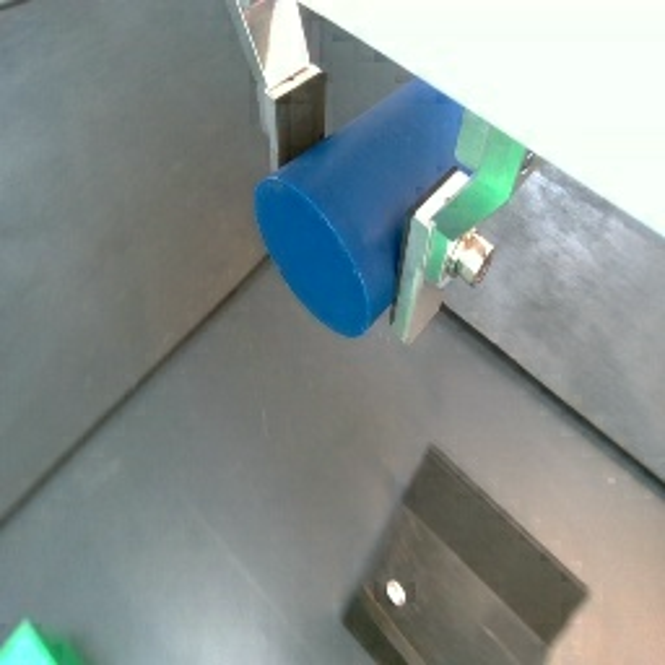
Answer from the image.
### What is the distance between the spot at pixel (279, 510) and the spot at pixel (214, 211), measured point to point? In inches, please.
About 8.0 inches.

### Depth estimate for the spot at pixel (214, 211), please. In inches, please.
About 14.4 inches.

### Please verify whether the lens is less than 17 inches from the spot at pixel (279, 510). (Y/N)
Y.

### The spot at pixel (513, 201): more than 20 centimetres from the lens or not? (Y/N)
Y.

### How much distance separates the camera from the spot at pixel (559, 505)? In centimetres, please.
About 32.2 centimetres.

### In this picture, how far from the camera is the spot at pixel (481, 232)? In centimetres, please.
About 37.6 centimetres.

